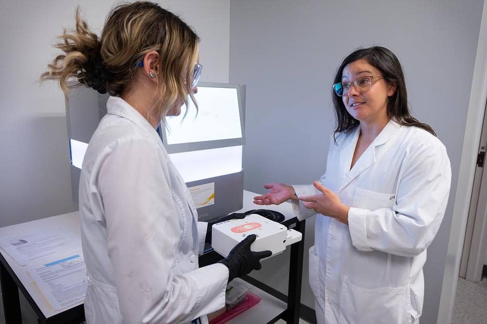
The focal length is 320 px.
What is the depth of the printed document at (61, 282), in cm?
96.7
